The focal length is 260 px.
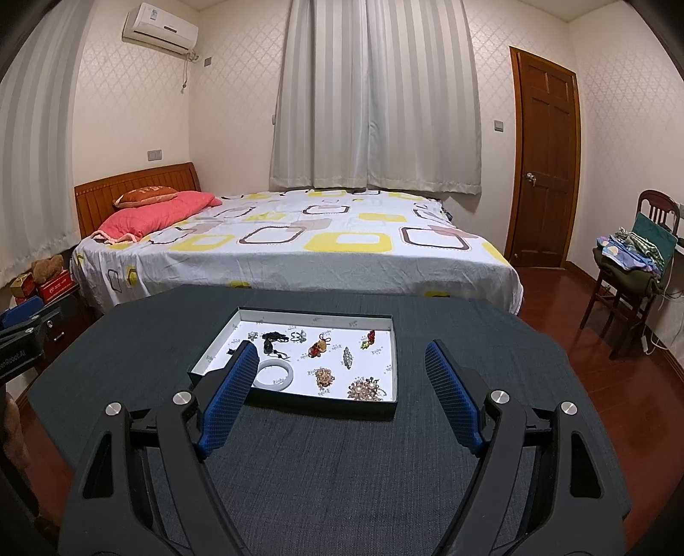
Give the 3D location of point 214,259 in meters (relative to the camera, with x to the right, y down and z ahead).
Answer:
(-0.411, -0.052, 0.782)

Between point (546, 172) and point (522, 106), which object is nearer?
point (522, 106)

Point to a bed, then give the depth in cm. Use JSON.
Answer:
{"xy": [299, 240], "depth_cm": 85.5}

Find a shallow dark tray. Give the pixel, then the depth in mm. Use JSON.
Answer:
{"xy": [299, 315], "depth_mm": 527}

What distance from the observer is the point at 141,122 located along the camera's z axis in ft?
4.427

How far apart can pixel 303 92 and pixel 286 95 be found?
13.4 centimetres

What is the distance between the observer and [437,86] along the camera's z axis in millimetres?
1520

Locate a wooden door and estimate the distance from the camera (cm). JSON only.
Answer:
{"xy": [543, 163], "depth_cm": 163.3}

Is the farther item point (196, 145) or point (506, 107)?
point (196, 145)

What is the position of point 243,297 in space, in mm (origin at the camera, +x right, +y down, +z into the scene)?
(-272, 58, 692)

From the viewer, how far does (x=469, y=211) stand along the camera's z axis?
77.05 inches

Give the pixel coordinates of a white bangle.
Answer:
(275, 373)

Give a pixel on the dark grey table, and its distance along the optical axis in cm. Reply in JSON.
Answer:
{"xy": [342, 471], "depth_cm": 25.4}

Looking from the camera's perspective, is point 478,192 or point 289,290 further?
point 478,192

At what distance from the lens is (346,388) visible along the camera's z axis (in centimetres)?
38.1

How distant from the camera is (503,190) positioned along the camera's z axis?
72.51 inches

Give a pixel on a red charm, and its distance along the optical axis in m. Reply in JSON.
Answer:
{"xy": [317, 347], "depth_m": 0.462}

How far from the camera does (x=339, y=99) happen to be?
65.87 inches

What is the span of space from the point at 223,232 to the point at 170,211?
0.639 meters

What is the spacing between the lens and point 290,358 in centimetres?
44.7

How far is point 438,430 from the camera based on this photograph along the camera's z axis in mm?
300

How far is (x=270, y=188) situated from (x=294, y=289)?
1650 mm

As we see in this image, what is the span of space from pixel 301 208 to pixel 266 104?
4.031ft
